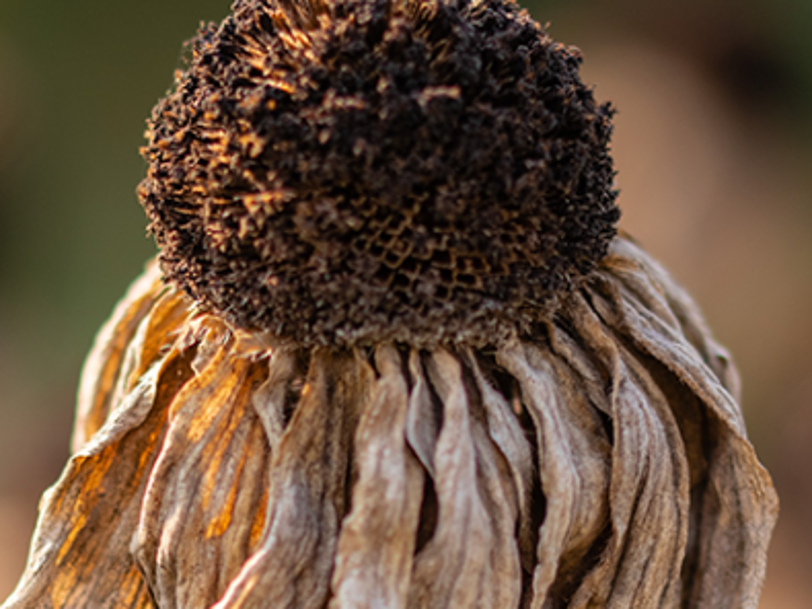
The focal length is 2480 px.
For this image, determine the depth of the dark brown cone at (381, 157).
10.6 cm.

